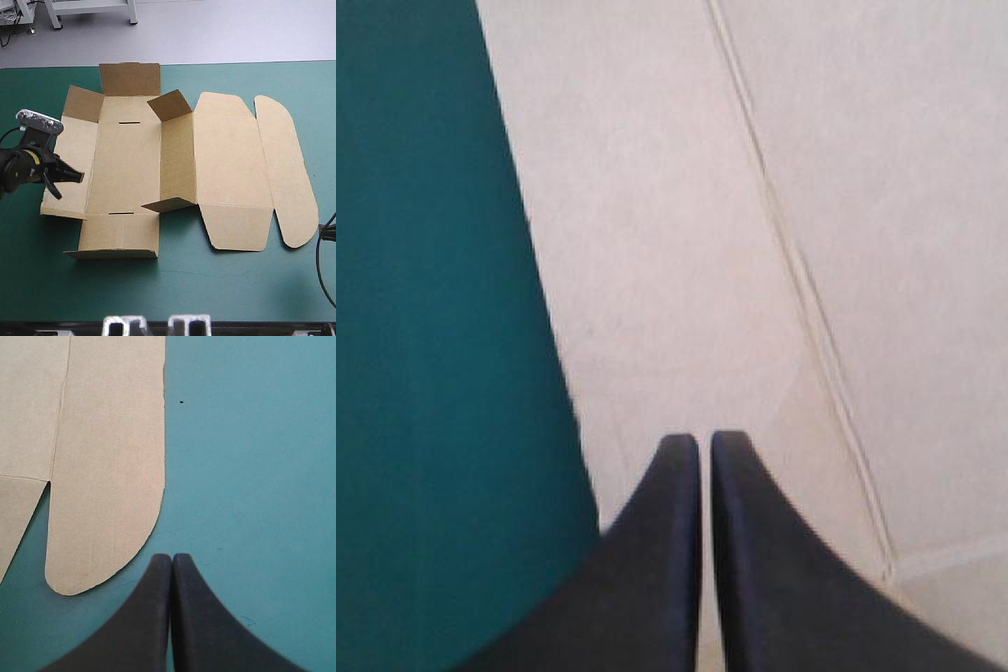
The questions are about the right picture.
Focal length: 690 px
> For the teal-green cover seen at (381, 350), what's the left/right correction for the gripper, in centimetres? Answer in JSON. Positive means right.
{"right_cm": -14.4}
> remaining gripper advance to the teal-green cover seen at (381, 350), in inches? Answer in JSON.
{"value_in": 7.5}
